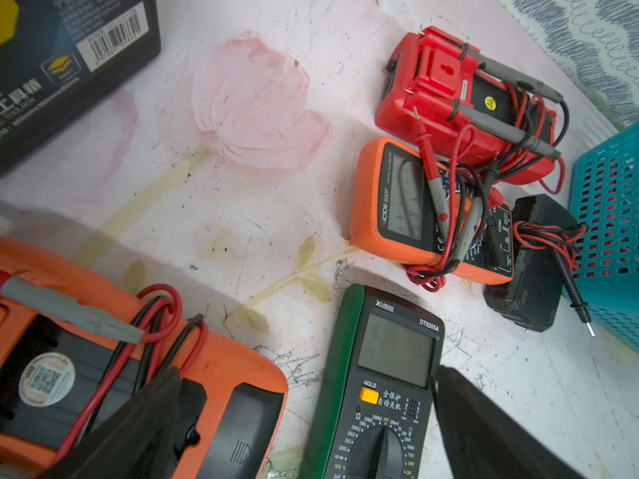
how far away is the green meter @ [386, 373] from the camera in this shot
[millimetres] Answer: The green meter @ [386, 373] sits about 197 millimetres away.
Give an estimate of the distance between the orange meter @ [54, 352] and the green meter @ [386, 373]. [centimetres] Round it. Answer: About 19 centimetres, straight-line.
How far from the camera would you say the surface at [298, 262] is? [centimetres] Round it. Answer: It's about 21 centimetres away.
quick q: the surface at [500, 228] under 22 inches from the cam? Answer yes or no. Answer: Yes
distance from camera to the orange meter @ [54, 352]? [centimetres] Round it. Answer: That's 11 centimetres.
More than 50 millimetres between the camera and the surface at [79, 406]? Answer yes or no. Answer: Yes
